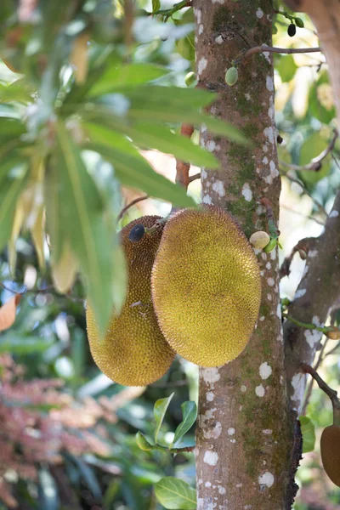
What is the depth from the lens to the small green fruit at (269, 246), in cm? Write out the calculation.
Edges: (276, 238), (266, 253)
True size across the line of sight ~ 4.5 cm
Apparent size = sqrt((276 - 266)**2 + (253 - 238)**2) = 18 px
Focal length ~ 1570 px
Distance from the camera = focal length * true size / apparent size = 1570 * 4.5 / 18 = 392.5 cm
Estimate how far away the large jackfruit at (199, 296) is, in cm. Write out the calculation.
Edges: (205, 205), (205, 368)
True size across the line of sight ~ 39.6 cm
Apparent size = 368 - 205 = 163 px
Distance from the camera = focal length * true size / apparent size = 1570 * 39.6 / 163 = 381.4 cm
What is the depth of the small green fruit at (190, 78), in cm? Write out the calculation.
Edges: (190, 71), (190, 85)
True size across the line of sight ~ 3.9 cm
Apparent size = 85 - 71 = 14 px
Distance from the camera = focal length * true size / apparent size = 1570 * 3.9 / 14 = 437.4 cm
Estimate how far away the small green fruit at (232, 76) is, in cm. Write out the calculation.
Edges: (231, 66), (231, 86)
True size across the line of sight ~ 5.0 cm
Apparent size = 86 - 66 = 20 px
Distance from the camera = focal length * true size / apparent size = 1570 * 5.0 / 20 = 392.5 cm
